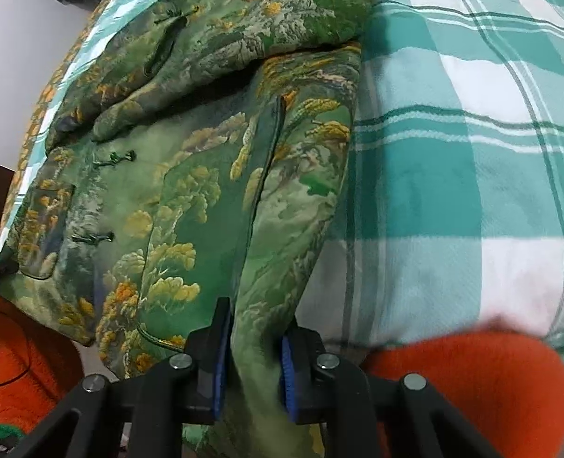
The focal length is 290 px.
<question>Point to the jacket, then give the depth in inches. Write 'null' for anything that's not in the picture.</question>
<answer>(187, 196), 7.8 in</answer>
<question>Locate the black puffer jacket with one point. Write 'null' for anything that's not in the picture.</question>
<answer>null</answer>
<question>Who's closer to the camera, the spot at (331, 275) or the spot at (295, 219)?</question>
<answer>spot at (295, 219)</answer>
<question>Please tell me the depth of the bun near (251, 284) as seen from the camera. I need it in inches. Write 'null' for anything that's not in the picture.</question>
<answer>null</answer>
